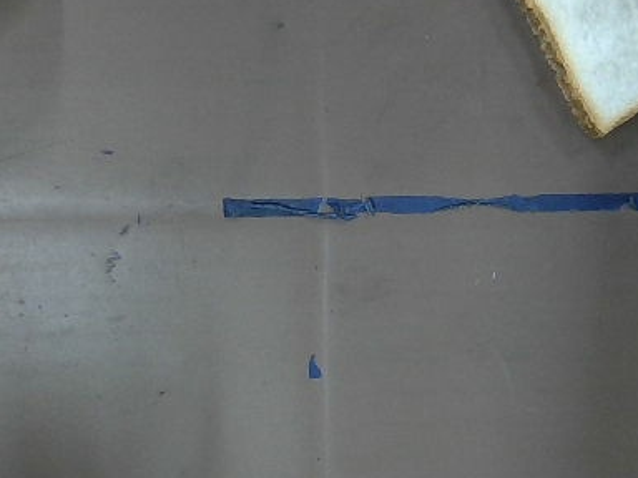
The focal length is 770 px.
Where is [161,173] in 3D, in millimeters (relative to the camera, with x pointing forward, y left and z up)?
(442, 89, 37)

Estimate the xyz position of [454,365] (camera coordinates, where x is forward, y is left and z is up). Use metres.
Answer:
(0.454, -0.080, -0.075)

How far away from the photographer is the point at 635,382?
17.94 inches

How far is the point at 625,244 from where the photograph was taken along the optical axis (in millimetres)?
447

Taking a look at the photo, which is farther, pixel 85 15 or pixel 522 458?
pixel 522 458

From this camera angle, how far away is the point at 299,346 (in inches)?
17.83

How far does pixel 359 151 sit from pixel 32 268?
0.656 feet

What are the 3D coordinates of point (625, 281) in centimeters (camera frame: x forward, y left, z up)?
(44.9, -17.8, -2.5)

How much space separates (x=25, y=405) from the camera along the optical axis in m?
0.457

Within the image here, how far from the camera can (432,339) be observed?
45.3cm

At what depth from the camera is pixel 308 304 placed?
450mm

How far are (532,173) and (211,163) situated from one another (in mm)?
182

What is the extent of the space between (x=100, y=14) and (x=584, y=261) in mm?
305

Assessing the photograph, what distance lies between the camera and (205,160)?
0.441 metres

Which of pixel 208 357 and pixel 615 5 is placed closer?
pixel 615 5

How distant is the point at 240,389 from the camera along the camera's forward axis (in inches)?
17.95

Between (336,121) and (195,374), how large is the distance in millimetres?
169

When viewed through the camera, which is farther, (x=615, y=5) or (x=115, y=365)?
(x=115, y=365)

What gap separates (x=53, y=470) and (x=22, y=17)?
26.3 cm

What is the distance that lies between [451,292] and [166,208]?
0.561 feet

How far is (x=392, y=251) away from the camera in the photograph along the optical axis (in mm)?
447
